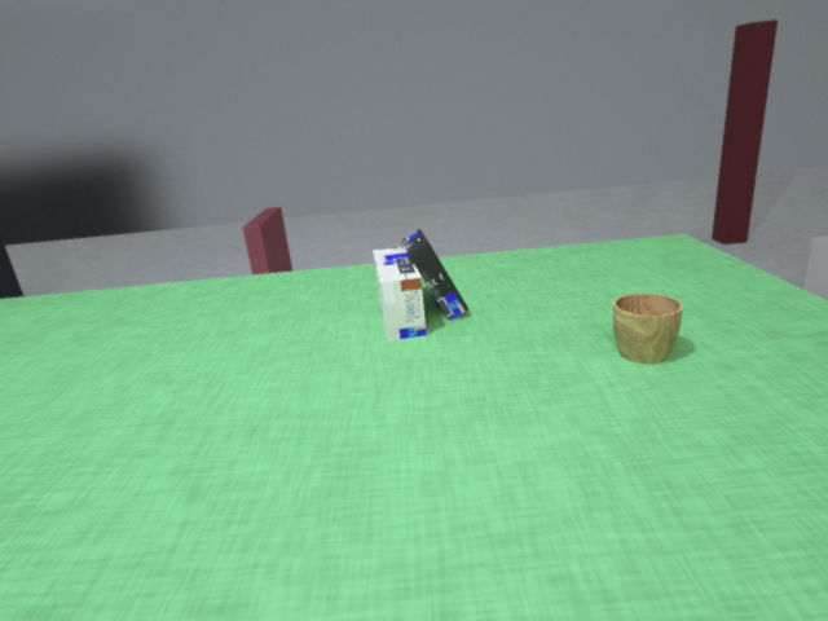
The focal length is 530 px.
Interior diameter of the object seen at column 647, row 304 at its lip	0.054 m
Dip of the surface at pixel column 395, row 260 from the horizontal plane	0°
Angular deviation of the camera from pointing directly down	69°
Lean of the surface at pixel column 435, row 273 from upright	0°
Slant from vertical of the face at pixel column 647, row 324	1°
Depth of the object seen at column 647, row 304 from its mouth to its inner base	0.042 m
